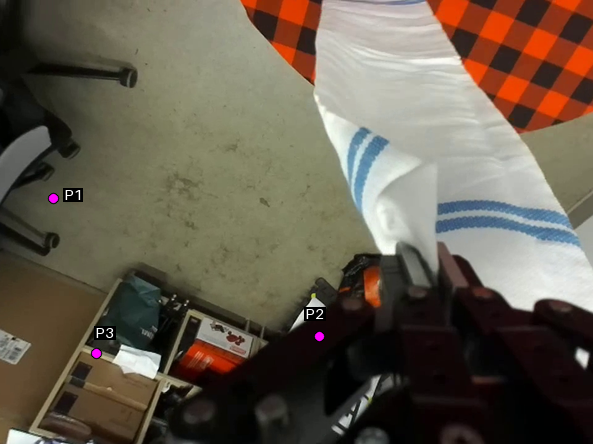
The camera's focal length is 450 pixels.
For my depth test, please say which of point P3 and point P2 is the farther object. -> Point P3
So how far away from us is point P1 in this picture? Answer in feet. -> Approximately 6.8 feet
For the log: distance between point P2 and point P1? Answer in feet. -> Approximately 7.4 feet
